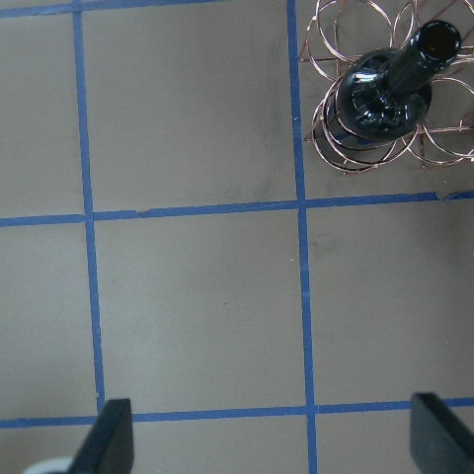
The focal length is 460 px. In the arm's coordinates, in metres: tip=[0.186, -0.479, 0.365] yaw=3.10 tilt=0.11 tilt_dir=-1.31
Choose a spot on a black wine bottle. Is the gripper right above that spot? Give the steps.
Black wine bottle: at (382, 99)
Where the gripper would land: (256, 290)
Gap right in the image ≈ 0.093 m
Gap up in the image ≈ 0.162 m
Image right, in the arm's axes = (cos(yaw), sin(yaw)) = (cos(3.10), sin(3.10)) = (-0.999, 0.042)
Image up, in the arm's axes = (-sin(yaw), cos(yaw)) = (-0.042, -0.999)
Move = gap right · image right + gap up · image up = 0.093 · (-0.999, 0.042) + 0.162 · (-0.042, -0.999) = (-0.100, -0.158) m
Goal = tip + move = (0.186, -0.479) + (-0.100, -0.158) = (0.086, -0.637) m
Length of the move = √((-0.100)² + (-0.158)²) = 0.187 m
Lined up (within 0.02 m)? 0.187 ≥ 0.02, so no
